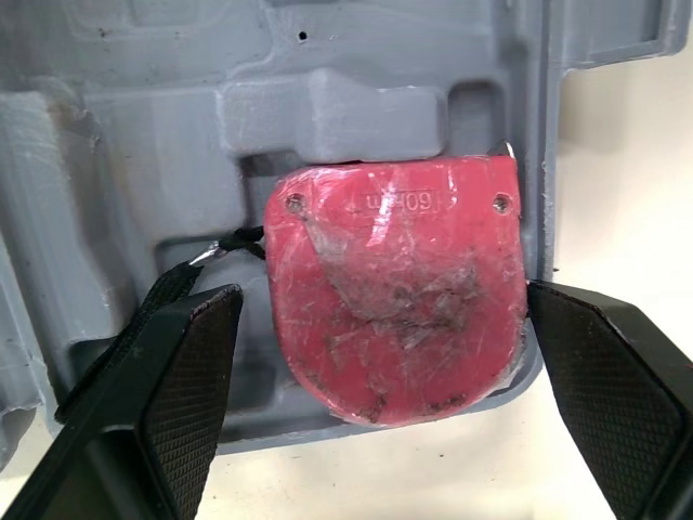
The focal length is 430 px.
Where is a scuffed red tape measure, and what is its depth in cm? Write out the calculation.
Position in the image: (395, 257)
Edges: (389, 164), (406, 423)
Apparent size = √((406 - 389)² + (423 - 164)²) = 260 px
Real size ≈ 5.5 cm
Depth = focal length × real size / apparent size = 430 × 5.5 / 260 = 9.1 cm
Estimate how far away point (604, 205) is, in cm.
11.8
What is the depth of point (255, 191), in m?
0.098
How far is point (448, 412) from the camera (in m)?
0.091
